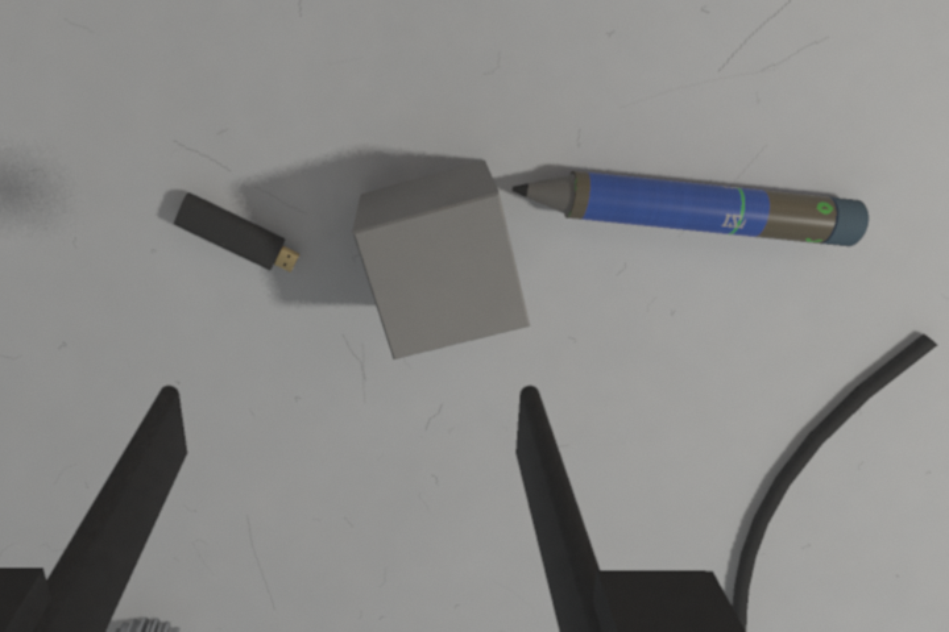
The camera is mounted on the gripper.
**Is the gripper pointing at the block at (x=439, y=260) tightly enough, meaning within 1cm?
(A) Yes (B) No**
B

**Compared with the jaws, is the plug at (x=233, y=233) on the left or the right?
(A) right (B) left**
B

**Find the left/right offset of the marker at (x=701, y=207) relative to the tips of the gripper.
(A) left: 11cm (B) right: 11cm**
B

